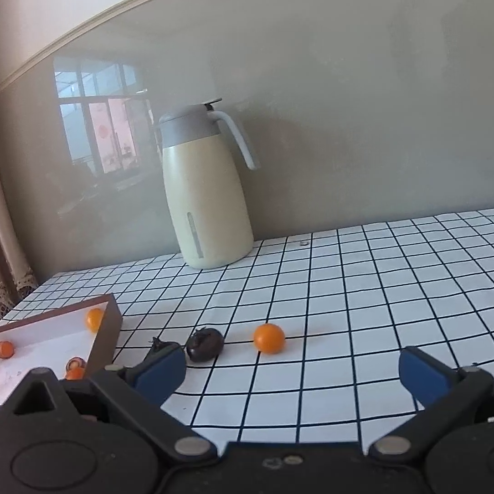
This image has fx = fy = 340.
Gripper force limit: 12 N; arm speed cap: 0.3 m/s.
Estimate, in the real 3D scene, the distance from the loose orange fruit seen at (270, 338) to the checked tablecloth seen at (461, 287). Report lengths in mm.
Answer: 233 mm.
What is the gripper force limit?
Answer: 12 N
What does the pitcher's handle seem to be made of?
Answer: Grey plastic
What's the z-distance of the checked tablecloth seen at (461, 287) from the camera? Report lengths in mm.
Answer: 374 mm.
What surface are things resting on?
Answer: They are on a table with a white cloth patterned with a dark grid.
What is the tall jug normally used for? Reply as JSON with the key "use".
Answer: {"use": "holding and pouring drinks or hot water"}
